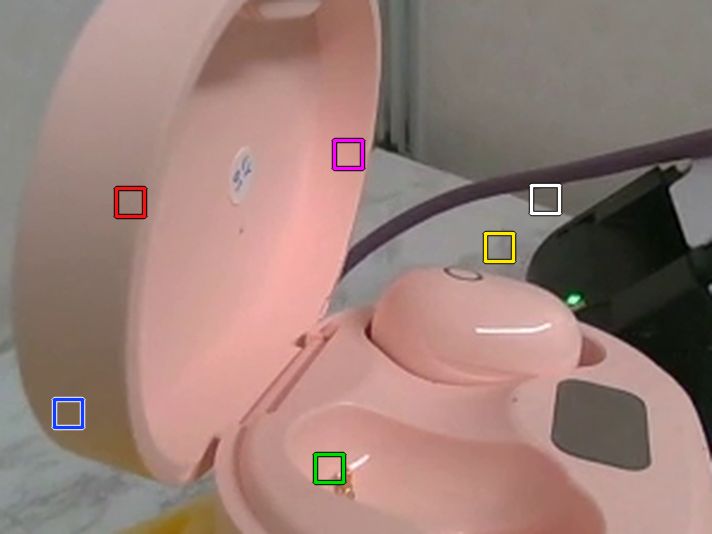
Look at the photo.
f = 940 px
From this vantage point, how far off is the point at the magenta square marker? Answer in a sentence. Measured from the camera, the point at the magenta square marker is 11.8 cm away.
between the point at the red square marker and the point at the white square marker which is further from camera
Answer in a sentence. Comparing how far the point at the red square marker and the point at the white square marker are from the camera, the farther is the point at the white square marker.
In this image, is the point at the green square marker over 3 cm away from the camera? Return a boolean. True
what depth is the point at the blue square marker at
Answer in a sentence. From the look of it, the point at the blue square marker is 7.7 cm from the camera.
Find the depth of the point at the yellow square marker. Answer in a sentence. Looking through the camera, the point at the yellow square marker is about 77.1 cm away.
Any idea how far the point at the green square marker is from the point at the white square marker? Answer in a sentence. The distance of the point at the green square marker from the point at the white square marker is about 81.3 cm.
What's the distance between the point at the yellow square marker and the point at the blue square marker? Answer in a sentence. A straight line from the point at the yellow square marker to the point at the blue square marker would be 70.9 cm long.
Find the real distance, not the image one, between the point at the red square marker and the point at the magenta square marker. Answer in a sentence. The point at the red square marker and the point at the magenta square marker are 5.3 cm apart.
